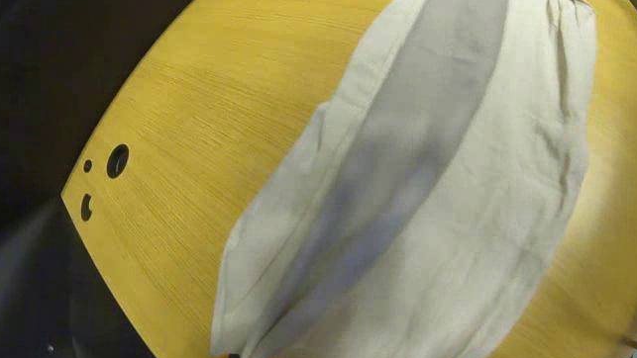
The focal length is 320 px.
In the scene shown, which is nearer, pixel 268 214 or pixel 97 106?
pixel 268 214

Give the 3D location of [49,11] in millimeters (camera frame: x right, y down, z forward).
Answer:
(-308, -264, 235)

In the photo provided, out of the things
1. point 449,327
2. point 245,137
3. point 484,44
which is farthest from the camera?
point 245,137

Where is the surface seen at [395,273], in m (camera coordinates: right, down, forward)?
(0.052, 0.067, 0.194)

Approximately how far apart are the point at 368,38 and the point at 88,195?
444 mm

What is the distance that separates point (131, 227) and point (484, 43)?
0.435 metres

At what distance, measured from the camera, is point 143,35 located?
410 millimetres

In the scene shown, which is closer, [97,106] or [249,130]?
[249,130]

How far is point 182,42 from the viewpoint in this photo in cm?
43.1

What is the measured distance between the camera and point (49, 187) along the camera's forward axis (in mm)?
399

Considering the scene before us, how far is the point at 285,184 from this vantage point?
0.260m

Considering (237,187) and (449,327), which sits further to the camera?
(237,187)

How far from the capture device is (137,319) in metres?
0.267

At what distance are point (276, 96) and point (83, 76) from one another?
314mm

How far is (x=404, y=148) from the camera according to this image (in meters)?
0.227

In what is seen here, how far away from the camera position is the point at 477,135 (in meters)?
0.211

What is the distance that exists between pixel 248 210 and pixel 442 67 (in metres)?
0.220

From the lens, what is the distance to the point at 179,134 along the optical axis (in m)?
0.345

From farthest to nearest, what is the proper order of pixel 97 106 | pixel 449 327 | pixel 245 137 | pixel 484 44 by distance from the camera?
pixel 97 106, pixel 245 137, pixel 484 44, pixel 449 327

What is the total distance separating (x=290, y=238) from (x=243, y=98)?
0.187m

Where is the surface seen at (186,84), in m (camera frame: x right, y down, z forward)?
(-0.167, -0.149, 0.380)

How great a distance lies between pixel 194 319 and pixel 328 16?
1.298 ft

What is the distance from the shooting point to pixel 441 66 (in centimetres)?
24.3
